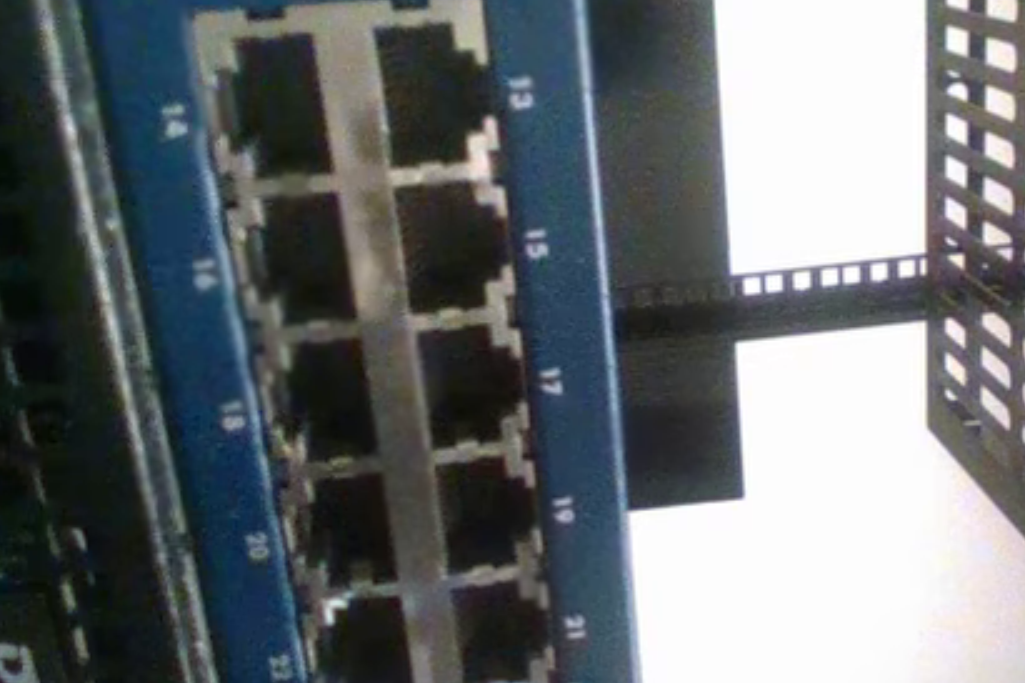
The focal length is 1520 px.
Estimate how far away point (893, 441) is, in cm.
300.0
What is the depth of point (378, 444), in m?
0.15
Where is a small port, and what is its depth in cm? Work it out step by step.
Pixel: (453, 236)
Opposite edges: (446, 184), (462, 308)
Size in pixels = sqrt((462 - 446)**2 + (308 - 184)**2) = 125 px
True size ~ 1.2 cm
Distance from the camera = focal length * true size / size in pixels = 1520 * 1.2 / 125 = 14.6 cm
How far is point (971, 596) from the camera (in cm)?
316.5
